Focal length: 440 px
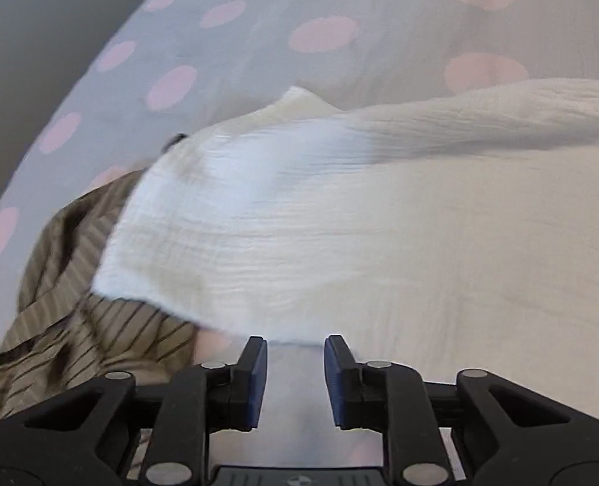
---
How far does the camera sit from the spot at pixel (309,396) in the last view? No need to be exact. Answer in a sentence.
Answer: The spot at pixel (309,396) in the last view appears at a camera distance of 22cm.
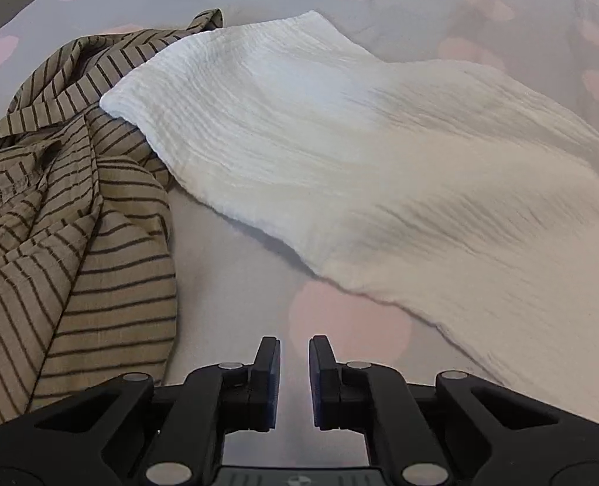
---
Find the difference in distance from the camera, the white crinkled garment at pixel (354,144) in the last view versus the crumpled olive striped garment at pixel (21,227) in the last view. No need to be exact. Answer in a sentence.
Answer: The extra depth of the white crinkled garment at pixel (354,144) in the last view over the crumpled olive striped garment at pixel (21,227) in the last view is 9cm.
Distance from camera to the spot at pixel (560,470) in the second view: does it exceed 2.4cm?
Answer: Yes
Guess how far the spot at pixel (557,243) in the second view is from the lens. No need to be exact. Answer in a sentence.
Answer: The spot at pixel (557,243) in the second view sits 30cm from the camera.
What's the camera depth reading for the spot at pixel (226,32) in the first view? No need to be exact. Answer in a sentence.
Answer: The z-distance from the camera to the spot at pixel (226,32) in the first view is 38cm.
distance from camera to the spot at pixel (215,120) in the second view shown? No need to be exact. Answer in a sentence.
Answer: The z-distance from the camera to the spot at pixel (215,120) in the second view shown is 33cm.
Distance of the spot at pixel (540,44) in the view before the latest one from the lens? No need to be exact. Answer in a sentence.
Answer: Measured from the camera, the spot at pixel (540,44) in the view before the latest one is 30cm away.
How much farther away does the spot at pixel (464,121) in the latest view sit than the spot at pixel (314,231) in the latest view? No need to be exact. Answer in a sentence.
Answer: The spot at pixel (464,121) in the latest view sits deeper in the scene than the spot at pixel (314,231) in the latest view, by 5cm.
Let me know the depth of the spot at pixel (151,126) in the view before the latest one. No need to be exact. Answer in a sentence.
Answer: The depth of the spot at pixel (151,126) in the view before the latest one is 34cm.
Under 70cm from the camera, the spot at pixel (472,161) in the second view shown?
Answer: Yes
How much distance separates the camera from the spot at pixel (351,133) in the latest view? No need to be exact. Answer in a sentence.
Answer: The spot at pixel (351,133) in the latest view lies at roughly 33cm from the camera.
